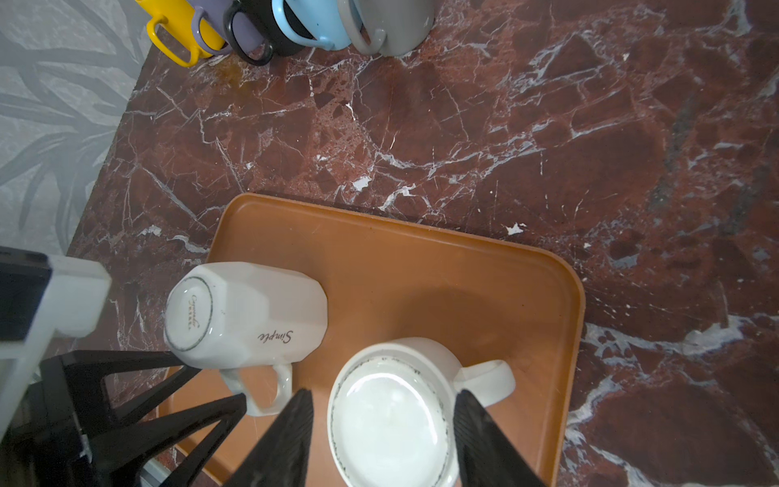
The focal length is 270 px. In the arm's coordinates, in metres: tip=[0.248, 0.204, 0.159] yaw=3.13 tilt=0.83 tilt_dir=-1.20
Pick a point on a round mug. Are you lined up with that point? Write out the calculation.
Round mug: pixel (388, 417)
Spot straight below the gripper: (420, 374)
Offset right in the image ≈ -0.019 m
Offset up in the image ≈ -0.022 m
Image right, in the arm's axes = (cos(yaw), sin(yaw)) = (cos(3.13), sin(3.13)) = (-1.000, 0.012)
Image up, in the arm's axes = (-sin(yaw), cos(yaw)) = (-0.012, -1.000)
Move = offset right · image right + offset up · image up = -0.019 · (-1.000, 0.012) + (-0.022) · (-0.012, -1.000) = (0.019, 0.022) m
Goal = tip + move = (0.248, 0.204) + (0.019, 0.022) = (0.267, 0.226) m
Length of the move = √(0.019² + 0.022²) = 0.029 m
Lined up (within 0.02 m)? 0.029 ≥ 0.02, so no
